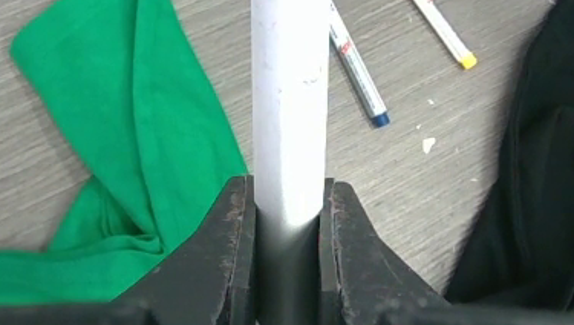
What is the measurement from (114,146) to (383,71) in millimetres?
172

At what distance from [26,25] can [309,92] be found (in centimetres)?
30.7

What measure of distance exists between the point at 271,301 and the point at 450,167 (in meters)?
0.314

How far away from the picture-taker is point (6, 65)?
36.0cm

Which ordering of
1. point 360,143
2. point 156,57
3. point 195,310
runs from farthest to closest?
1. point 360,143
2. point 156,57
3. point 195,310

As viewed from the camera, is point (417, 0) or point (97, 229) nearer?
point (97, 229)

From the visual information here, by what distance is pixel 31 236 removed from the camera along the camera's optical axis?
0.354m

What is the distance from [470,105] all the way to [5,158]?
28.0cm

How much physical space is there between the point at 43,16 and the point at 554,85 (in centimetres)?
31.7

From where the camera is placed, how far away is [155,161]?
344mm

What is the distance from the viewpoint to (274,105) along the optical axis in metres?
0.105

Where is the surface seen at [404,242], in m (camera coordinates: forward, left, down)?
(0.403, -0.071, 0.048)

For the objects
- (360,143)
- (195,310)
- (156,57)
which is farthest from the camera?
(360,143)

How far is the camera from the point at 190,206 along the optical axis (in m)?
0.354

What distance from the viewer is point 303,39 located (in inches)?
3.92

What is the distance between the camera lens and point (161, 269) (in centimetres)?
9.2

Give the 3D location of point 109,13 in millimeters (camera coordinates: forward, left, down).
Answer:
(367, 99, -84)

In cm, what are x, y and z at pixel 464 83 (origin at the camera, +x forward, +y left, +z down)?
(42.6, -11.5, -5.1)

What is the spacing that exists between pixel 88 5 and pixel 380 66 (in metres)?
0.179

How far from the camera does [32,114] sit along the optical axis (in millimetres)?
361

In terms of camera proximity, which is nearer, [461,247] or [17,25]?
[17,25]

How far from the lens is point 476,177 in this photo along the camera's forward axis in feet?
1.376
